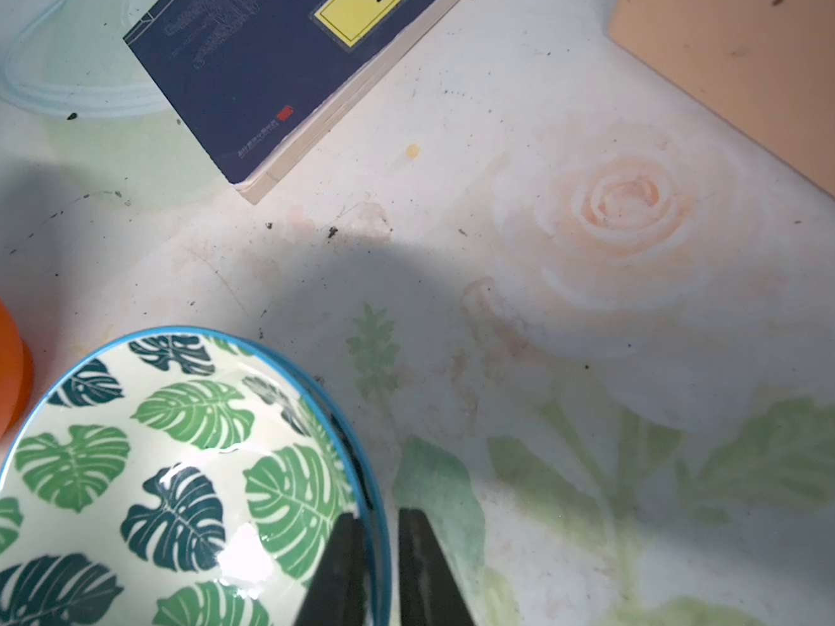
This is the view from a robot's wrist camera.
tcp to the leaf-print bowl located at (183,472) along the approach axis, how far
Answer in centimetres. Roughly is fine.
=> Looks like 5cm.
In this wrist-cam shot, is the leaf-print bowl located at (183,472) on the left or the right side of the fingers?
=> From what I can see, left.
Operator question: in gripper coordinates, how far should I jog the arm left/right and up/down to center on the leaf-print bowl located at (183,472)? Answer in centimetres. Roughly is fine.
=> Move 7cm left and 4cm down.
